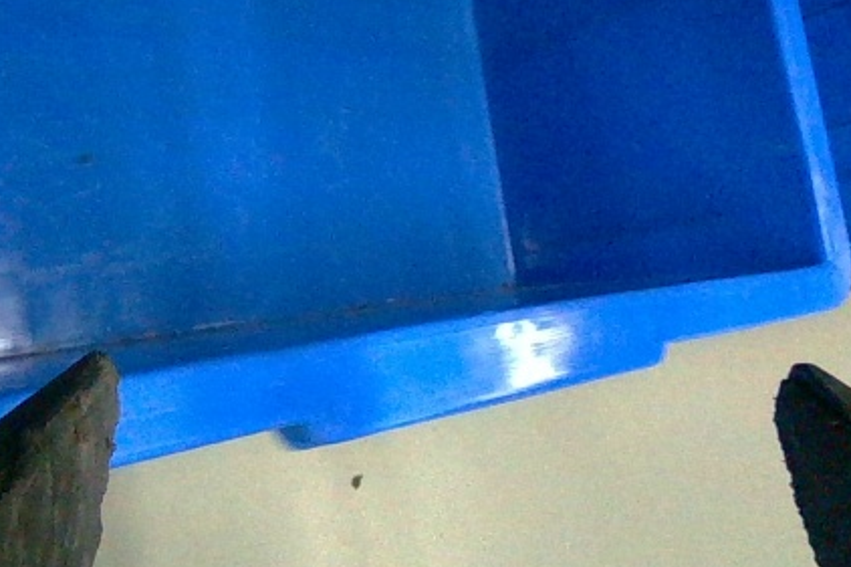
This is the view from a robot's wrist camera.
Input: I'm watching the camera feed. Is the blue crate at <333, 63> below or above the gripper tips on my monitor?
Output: above
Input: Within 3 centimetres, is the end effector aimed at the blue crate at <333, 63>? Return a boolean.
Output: false
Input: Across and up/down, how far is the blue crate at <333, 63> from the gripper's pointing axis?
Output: left 2.4 centimetres, then down 6.5 centimetres
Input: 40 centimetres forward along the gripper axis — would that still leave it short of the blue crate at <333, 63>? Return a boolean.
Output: false
